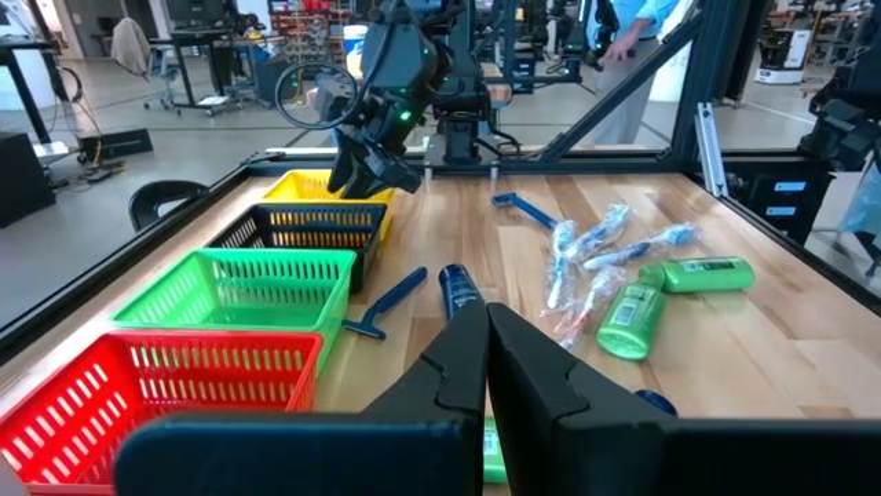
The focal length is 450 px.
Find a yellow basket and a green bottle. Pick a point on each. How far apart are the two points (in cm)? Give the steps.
Yellow basket: pixel (300, 186), depth: about 61.1 cm
Green bottle: pixel (720, 273), depth: about 40.9 cm
Difference across the image: about 46.4 cm
Depth difference = 61.1 - 40.9 = 20.2 cm
Straight-line distance = sqrt(difference across the image^2 + depth difference^2) = sqrt(46.4^2 + 20.2^2) = 50.6 cm
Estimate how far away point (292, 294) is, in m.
0.41
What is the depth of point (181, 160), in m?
3.78
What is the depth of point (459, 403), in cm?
6.1
